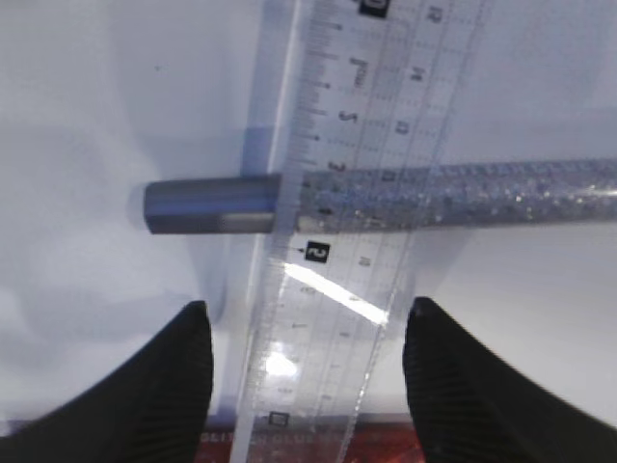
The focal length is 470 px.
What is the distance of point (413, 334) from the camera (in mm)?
109

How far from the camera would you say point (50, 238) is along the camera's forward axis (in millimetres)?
118

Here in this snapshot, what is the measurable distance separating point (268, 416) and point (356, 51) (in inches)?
3.60

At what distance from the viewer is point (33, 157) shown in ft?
0.358

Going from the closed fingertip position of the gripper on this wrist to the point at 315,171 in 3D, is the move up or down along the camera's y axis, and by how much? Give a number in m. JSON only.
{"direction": "up", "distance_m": 0.034}

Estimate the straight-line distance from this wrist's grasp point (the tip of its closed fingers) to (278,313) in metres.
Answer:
0.014

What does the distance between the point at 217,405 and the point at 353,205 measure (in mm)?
83

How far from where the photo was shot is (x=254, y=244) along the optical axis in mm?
119

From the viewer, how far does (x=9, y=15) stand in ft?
0.315

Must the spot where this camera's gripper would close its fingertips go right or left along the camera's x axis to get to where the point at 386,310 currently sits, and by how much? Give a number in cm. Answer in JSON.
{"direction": "right", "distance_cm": 1.8}

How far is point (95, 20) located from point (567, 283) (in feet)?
0.418

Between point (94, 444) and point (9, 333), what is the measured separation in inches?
3.43

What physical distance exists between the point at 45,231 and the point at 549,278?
0.128m

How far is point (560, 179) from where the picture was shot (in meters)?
0.102

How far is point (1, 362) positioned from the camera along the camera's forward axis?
0.444 feet

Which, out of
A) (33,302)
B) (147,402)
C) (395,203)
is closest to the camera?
(147,402)

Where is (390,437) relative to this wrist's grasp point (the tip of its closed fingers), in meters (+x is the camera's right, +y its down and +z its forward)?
(0.025, 0.040, 0.018)

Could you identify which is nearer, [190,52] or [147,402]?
[147,402]

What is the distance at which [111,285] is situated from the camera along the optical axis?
124 millimetres

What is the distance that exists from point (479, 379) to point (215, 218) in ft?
0.199

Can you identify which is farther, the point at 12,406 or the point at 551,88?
the point at 12,406

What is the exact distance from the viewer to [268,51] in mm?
99

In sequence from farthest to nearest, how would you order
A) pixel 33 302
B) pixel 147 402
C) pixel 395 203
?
pixel 33 302, pixel 395 203, pixel 147 402

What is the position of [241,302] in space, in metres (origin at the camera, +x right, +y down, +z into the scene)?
(-0.018, 0.024, 0.127)

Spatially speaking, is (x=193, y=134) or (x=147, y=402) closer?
(x=147, y=402)

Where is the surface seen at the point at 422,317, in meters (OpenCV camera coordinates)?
(0.025, 0.023, 0.105)

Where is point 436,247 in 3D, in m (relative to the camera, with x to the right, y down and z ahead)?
(0.032, 0.009, 0.120)
